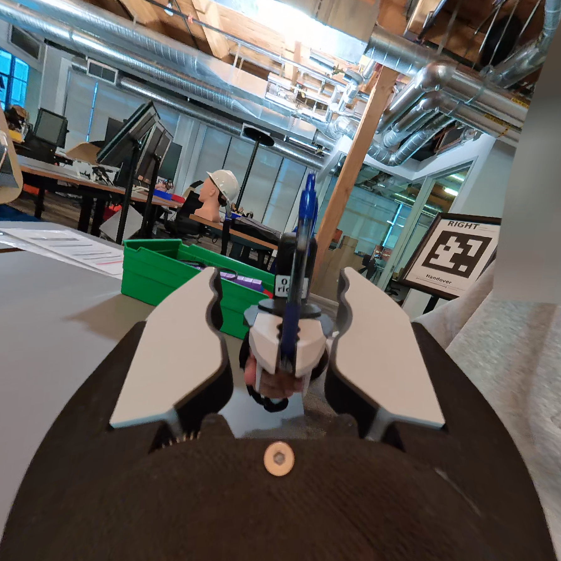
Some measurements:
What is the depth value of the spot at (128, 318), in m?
That's 0.407 meters.
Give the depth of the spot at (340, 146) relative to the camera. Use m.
I'd say 4.163 meters.
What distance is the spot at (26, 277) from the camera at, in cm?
I'd estimate 41.8 centimeters.
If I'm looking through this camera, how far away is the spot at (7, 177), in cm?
Somewhere near 35.1 centimeters.
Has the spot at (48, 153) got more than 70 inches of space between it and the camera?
Yes.
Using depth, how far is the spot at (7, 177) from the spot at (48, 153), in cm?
Around 352.4 centimeters, point to point.
